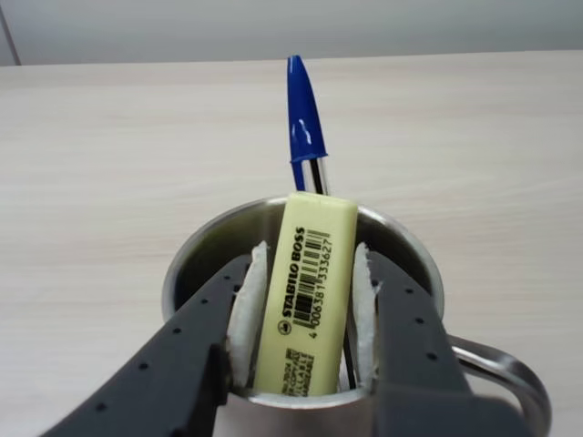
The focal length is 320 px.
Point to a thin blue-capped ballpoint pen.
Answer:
(303, 117)

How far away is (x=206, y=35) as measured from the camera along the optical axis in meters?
0.52

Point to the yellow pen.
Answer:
(305,301)
